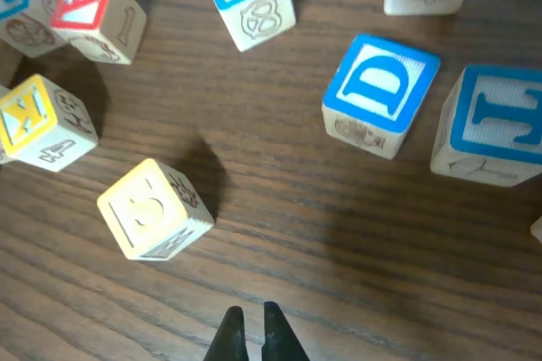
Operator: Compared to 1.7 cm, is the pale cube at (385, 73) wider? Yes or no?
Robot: Yes
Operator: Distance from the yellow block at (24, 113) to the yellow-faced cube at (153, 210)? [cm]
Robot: 8.3 cm
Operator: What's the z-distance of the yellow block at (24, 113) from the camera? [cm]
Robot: 16.9 cm
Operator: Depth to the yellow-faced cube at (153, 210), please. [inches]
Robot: 5.6 in
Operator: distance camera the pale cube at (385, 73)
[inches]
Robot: 5.0 in
